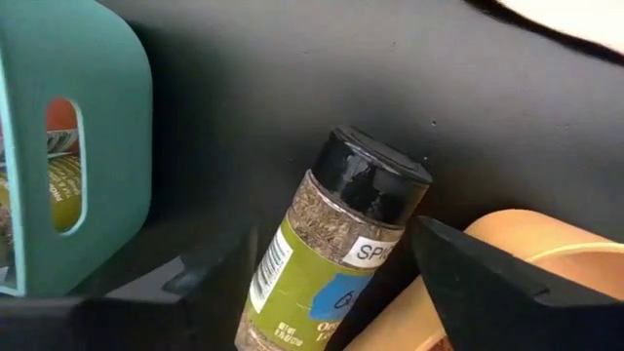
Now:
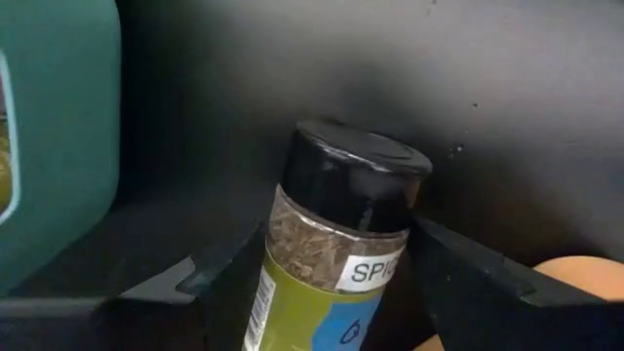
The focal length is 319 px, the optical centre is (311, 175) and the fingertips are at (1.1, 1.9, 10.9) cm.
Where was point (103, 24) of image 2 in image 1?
[141, 77]
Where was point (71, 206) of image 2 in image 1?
[118, 219]
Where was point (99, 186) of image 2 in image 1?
[139, 204]
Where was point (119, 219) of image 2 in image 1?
[150, 235]
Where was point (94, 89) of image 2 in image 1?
[134, 127]
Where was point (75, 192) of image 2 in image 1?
[121, 208]
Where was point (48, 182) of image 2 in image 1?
[103, 199]
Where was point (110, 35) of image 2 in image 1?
[146, 85]
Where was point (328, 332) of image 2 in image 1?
[327, 296]
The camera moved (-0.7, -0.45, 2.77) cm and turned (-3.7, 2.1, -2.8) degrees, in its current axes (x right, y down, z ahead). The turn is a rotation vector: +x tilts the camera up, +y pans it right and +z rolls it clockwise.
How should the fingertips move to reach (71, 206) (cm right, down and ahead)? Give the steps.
In image 1: (118, 219)
Lens distortion: small
Corrected for the turn = (118, 219) rotated by (3.7, -2.1, 2.8) degrees = (101, 189)
Parallax in x = 101 − 71 = 30 px
Pixels from centre = 101 − 311 = -210 px
Depth = (focal length × move right − pixels from centre × move ahead) / parallax = (319 × (-0.7) − (-210) × 2.77) / 30 = (-223.3 − (-581.7)) / 30 = 358.4 / 30 = 11.9 cm
Right of the camera = (x − centre x) × depth / focal length = (71 − 311) × 11.9 / 319 = -9.0 cm
Down from the camera = (y − centre y) × depth / focal length = (206 − 175) × 11.9 / 319 = 1.2 cm
Offset = (right, down, depth) − fingertips = (-9.0, 1.2, 11.9) − (1.1, 1.9, 10.9) = (-10.1, -0.7, 1.0) cm
Between the fingers? no
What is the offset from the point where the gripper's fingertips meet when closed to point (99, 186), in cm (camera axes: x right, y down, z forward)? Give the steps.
In image 1: (139, 204)
Lens distortion: small
Corrected for the turn = (139, 204) rotated by (3.7, -2.1, 2.8) degrees = (123, 175)
Parallax in x = 123 − 99 = 24 px
Pixels from centre = 123 − 311 = -188 px
Depth = (focal length × move right − pixels from centre × move ahead) / parallax = (319 × (-0.7) − (-188) × 2.77) / 24 = (-223.3 − (-520.76)) / 24 = 297.46 / 24 = 12.4 cm
Right of the camera = (x − centre x) × depth / focal length = (99 − 311) × 12.4 / 319 = -8.2 cm
Down from the camera = (y − centre y) × depth / focal length = (186 − 175) × 12.4 / 319 = 0.4 cm
Offset = (right, down, depth) − fingertips = (-8.2, 0.4, 12.4) − (1.1, 1.9, 10.9) = (-9.3, -1.5, 1.5) cm
Between the fingers? no
